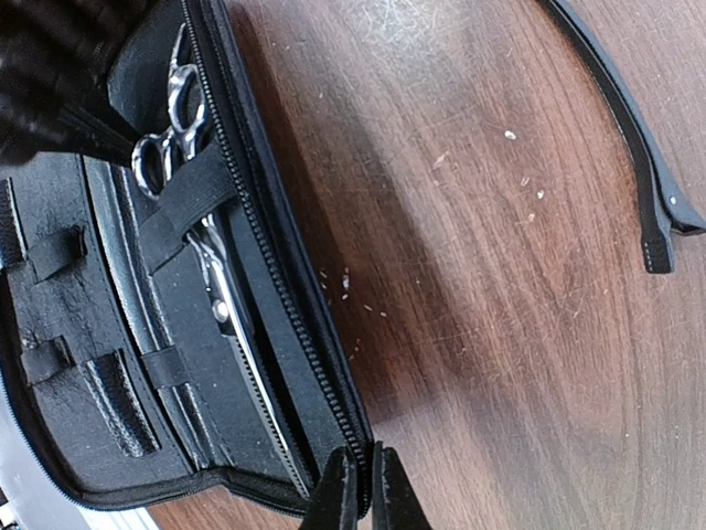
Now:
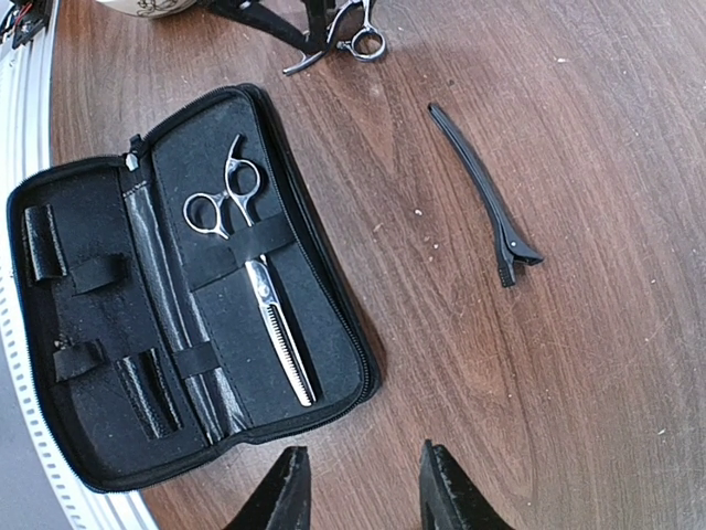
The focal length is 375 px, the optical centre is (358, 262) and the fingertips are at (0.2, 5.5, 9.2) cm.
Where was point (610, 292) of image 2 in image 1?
out of view
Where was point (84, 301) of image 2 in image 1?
[46, 290]
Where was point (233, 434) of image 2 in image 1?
[216, 466]
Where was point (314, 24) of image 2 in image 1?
out of view
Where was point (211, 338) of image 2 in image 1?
[175, 343]
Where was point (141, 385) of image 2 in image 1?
[109, 398]
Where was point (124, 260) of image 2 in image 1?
[80, 232]
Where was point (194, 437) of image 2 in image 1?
[174, 461]
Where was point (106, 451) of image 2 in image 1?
[86, 462]
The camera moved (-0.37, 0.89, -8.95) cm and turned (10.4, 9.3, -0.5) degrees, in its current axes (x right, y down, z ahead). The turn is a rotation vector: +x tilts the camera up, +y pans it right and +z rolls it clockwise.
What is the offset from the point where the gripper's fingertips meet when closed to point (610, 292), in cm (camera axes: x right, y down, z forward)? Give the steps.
In image 1: out of view, so can't triangulate
Depth ≈ 19.4 cm
Right of the camera ≈ 15.5 cm
Down from the camera ≈ 1.8 cm
Offset = (right, down, depth) - fingertips = (15.5, 1.8, 19.4) - (0.2, 5.5, 9.2) = (15.3, -3.7, 10.2) cm
Would closing now pinch that exact spot? no
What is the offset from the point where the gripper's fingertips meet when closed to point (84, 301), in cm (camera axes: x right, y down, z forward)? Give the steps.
In image 1: (46, 290)
Lens distortion: too large to triangulate
Depth ≈ 19.4 cm
Right of the camera ≈ -17.5 cm
Down from the camera ≈ 2.5 cm
Offset = (right, down, depth) - fingertips = (-17.5, 2.5, 19.4) - (0.2, 5.5, 9.2) = (-17.7, -3.0, 10.2) cm
Would closing now pinch that exact spot? no
